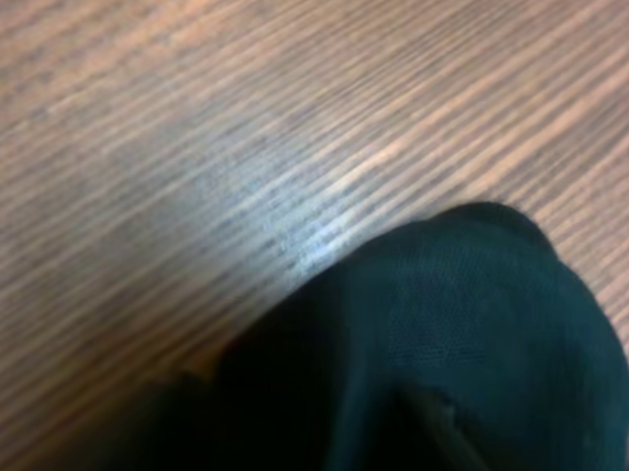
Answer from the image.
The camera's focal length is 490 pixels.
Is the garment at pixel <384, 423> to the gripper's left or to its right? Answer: right
